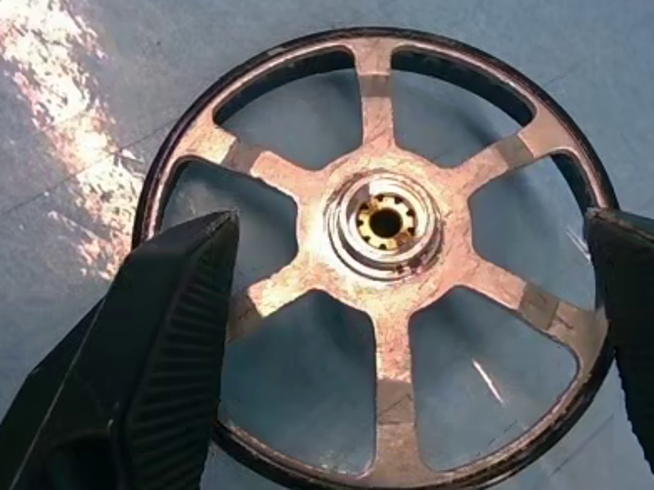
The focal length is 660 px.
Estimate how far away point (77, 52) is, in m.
0.129
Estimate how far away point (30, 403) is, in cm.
6.2
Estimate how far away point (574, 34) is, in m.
0.165
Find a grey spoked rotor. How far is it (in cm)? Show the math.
Pixel: (385, 224)
Edges: (300, 39), (485, 485)
Size in pixels = sqrt((485 - 300)**2 + (485 - 39)**2) = 483 px
Real size ~ 7.9 cm
Distance from the camera = focal length * real size / size in pixels = 660 * 7.9 / 483 = 10.8 cm
